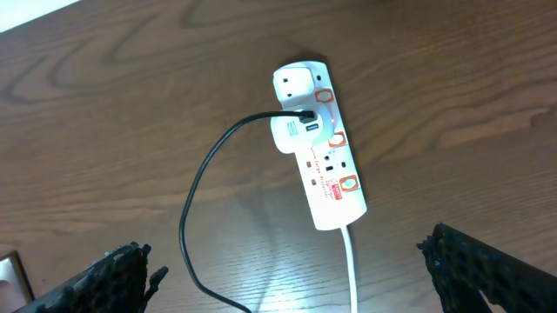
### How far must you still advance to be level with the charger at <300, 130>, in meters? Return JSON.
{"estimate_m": 0.224}

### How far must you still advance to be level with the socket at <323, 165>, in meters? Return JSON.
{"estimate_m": 0.231}

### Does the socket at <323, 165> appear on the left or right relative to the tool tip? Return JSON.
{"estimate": "right"}

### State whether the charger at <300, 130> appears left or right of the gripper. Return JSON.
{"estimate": "right"}

